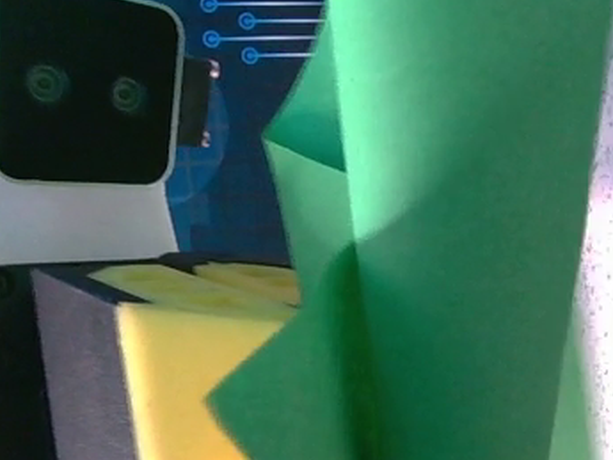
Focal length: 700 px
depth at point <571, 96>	6.0 cm
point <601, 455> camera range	24.8 cm
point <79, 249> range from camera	16.9 cm
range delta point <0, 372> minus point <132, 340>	3.9 cm
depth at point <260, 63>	78.2 cm
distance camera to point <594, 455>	25.1 cm
